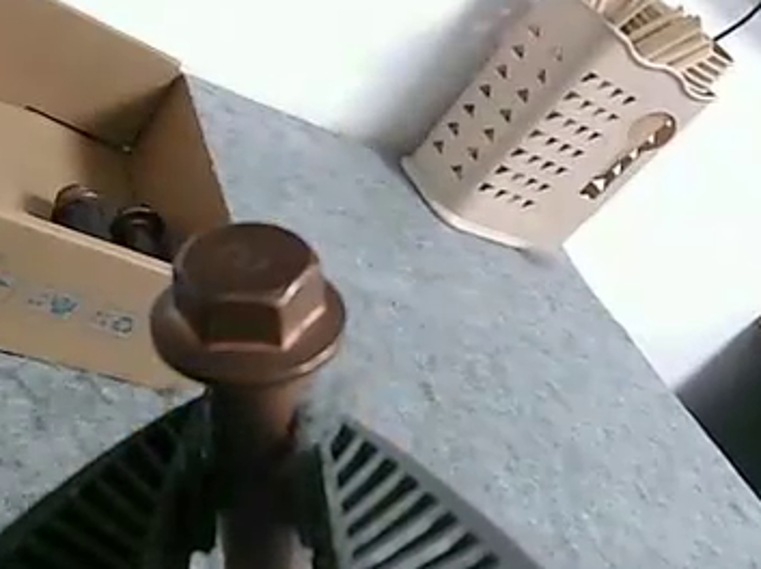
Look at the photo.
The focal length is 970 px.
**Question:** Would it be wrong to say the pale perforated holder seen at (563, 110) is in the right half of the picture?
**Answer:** No

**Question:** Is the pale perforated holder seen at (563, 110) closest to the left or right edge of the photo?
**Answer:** Right

